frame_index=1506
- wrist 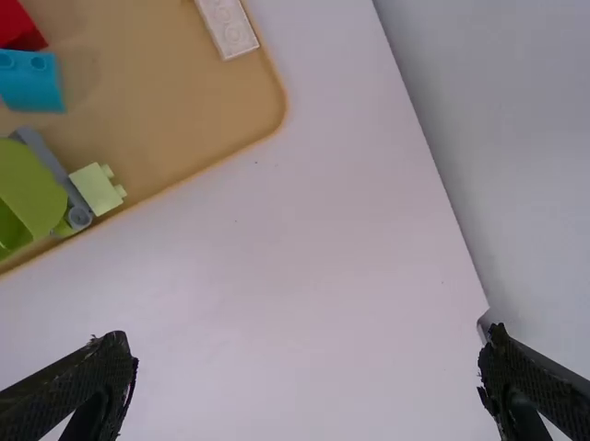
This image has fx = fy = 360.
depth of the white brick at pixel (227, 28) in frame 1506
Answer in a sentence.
The white brick at pixel (227, 28) in frame 1506 appears at a camera distance of 11.2in.
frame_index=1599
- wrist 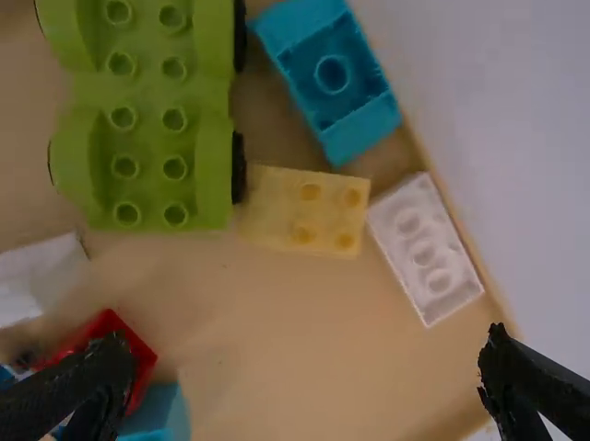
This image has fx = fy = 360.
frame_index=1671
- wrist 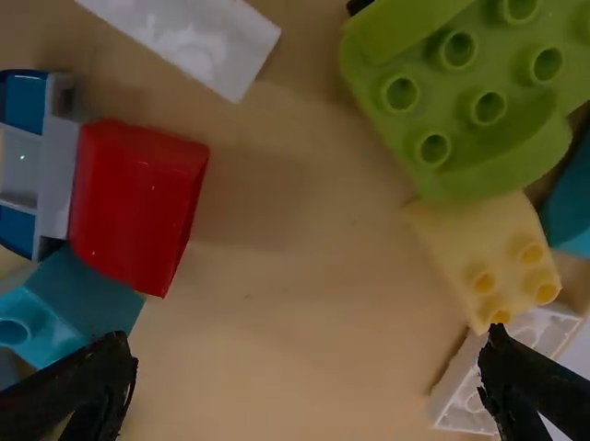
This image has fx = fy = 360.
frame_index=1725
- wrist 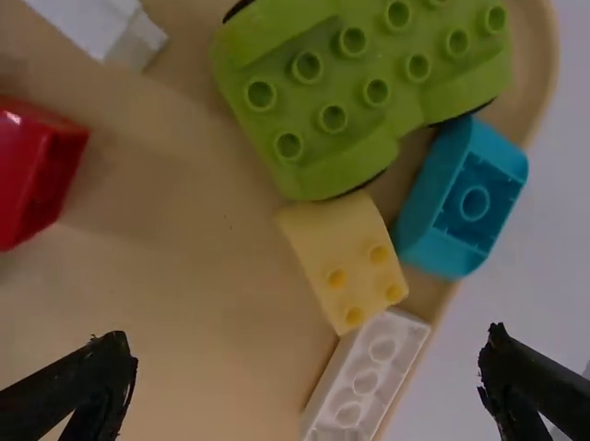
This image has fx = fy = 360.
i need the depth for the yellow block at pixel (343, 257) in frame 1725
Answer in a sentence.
The camera is separated from the yellow block at pixel (343, 257) in frame 1725 by 4.8in.
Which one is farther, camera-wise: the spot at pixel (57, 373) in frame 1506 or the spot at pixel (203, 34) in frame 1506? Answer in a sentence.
Comparing the spot at pixel (57, 373) in frame 1506 with the spot at pixel (203, 34) in frame 1506, the object at greater depth is the spot at pixel (203, 34) in frame 1506.
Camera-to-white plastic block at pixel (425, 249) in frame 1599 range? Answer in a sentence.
In camera coordinates, the white plastic block at pixel (425, 249) in frame 1599 has a depth of 6.1in.
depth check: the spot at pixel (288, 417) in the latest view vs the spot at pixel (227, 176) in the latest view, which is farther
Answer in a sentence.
Between the spot at pixel (227, 176) in the latest view and the spot at pixel (288, 417) in the latest view, the one that lies farther from the camera is the spot at pixel (288, 417) in the latest view.
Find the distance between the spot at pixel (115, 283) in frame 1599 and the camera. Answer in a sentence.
The z-distance from the camera to the spot at pixel (115, 283) in frame 1599 is 6.0in.
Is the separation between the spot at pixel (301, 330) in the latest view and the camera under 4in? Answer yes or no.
no
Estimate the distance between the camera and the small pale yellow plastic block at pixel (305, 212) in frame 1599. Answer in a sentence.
From the lens, the small pale yellow plastic block at pixel (305, 212) in frame 1599 is about 5.3in away.
